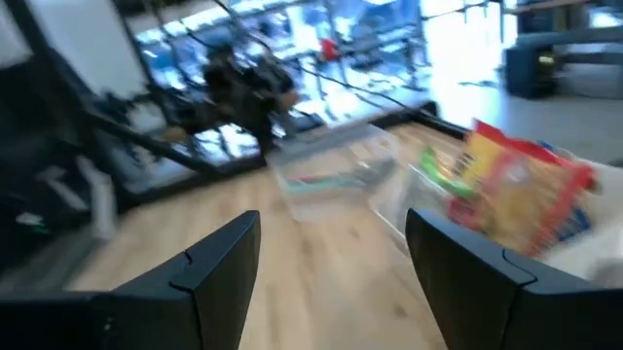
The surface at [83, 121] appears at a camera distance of 0.657 m.
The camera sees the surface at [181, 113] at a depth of 0.582 m.
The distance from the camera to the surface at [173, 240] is 0.550 m.
